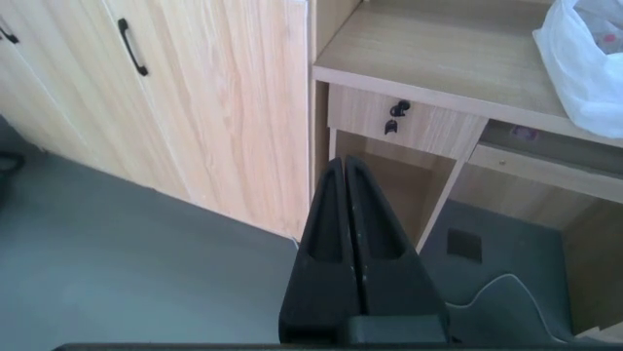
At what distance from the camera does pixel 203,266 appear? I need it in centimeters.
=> 108.0 centimeters
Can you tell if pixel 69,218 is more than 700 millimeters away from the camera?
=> yes
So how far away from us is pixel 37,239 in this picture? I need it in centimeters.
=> 111.8 centimeters
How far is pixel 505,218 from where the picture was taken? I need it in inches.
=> 48.4 inches
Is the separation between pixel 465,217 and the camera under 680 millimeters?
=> no
